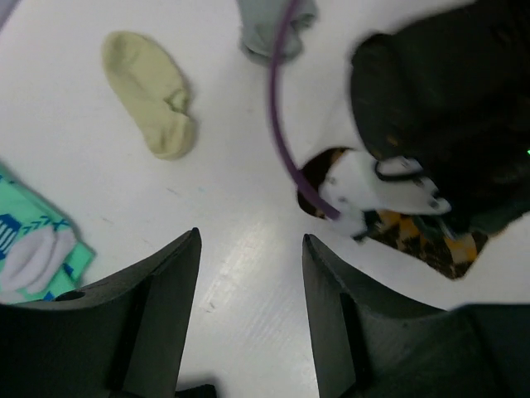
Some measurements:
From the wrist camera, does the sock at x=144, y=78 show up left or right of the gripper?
Confirmed: left.

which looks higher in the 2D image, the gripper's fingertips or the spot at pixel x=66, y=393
The gripper's fingertips are higher in the 2D image.

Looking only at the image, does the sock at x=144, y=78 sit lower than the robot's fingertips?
No.

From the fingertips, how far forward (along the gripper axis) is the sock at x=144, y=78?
The sock at x=144, y=78 is 262 mm ahead.

